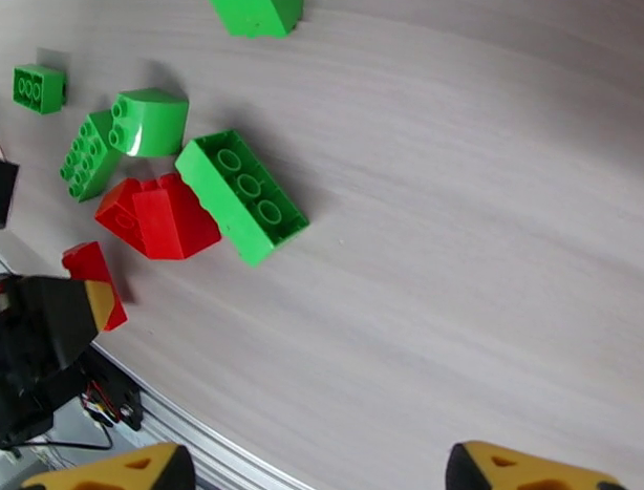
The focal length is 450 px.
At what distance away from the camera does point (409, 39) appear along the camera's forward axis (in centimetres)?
16.2

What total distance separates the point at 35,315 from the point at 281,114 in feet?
0.621

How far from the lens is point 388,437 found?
239mm

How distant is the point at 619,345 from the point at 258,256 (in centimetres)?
17.0

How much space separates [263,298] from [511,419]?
0.492 feet

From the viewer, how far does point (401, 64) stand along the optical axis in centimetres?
16.7

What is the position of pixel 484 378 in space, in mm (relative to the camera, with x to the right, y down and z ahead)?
(79, 64, 197)

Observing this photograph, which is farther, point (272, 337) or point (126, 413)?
point (126, 413)

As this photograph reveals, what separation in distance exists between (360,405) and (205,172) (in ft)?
0.498

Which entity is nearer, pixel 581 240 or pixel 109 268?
pixel 581 240

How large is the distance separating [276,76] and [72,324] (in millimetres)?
193

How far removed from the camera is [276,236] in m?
0.195

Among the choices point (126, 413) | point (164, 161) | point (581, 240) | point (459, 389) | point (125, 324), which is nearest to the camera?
point (581, 240)

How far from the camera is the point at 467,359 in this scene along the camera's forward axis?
0.651 feet

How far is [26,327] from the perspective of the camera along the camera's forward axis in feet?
0.714

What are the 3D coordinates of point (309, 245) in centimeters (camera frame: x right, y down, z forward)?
(-0.6, 0.0, 21.8)

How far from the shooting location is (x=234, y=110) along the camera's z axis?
213mm

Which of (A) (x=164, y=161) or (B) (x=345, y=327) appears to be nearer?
(B) (x=345, y=327)

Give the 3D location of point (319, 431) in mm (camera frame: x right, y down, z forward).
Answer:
(-2, 119, 265)

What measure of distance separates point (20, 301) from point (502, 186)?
0.267m

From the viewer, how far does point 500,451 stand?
3.14 inches

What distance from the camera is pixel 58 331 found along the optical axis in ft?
0.762

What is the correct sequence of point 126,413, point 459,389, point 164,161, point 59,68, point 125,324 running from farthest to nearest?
point 126,413, point 125,324, point 59,68, point 164,161, point 459,389
